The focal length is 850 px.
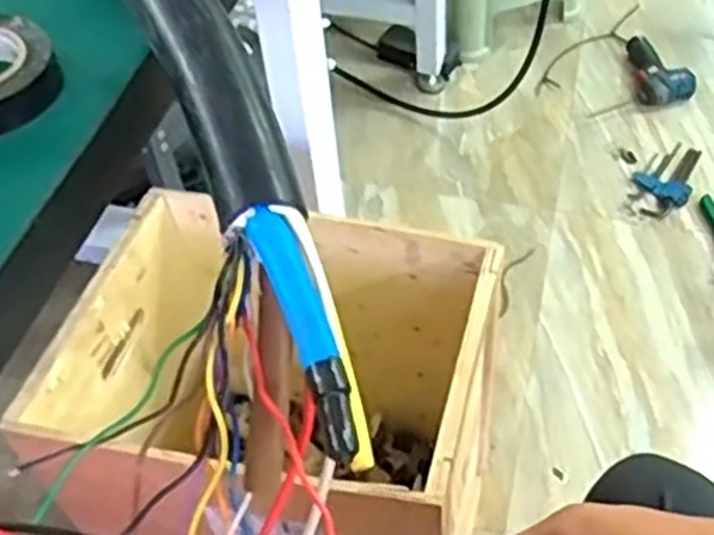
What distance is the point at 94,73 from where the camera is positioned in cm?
45.4

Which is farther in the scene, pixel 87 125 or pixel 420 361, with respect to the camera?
pixel 420 361

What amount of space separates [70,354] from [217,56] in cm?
47.1

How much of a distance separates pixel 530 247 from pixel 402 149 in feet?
1.168

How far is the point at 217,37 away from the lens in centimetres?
43.2

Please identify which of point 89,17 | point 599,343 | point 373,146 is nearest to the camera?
point 89,17

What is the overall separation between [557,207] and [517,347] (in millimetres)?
342

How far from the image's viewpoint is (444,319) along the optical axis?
958 mm

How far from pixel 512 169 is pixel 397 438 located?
67.4cm

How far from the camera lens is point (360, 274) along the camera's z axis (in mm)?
938

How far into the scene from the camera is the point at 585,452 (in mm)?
1219

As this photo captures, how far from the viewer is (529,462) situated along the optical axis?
121.8cm

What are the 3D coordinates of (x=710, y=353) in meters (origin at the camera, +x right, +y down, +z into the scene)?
(0.577, 0.142, 1.316)

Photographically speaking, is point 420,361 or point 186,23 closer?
point 186,23

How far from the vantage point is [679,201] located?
5.039 feet

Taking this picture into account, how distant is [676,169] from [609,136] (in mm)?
160

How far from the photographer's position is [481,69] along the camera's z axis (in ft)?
6.261

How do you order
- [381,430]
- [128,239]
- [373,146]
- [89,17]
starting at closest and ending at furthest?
[89,17] → [128,239] → [381,430] → [373,146]

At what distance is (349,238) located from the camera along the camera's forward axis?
2.935 feet

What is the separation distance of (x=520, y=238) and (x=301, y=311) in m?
1.176

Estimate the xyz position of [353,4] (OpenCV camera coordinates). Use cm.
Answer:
(0.0, -51.6, 170.7)

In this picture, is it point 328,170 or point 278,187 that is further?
point 328,170

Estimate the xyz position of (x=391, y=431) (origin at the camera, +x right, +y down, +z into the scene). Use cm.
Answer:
(5.0, 22.2, 116.5)
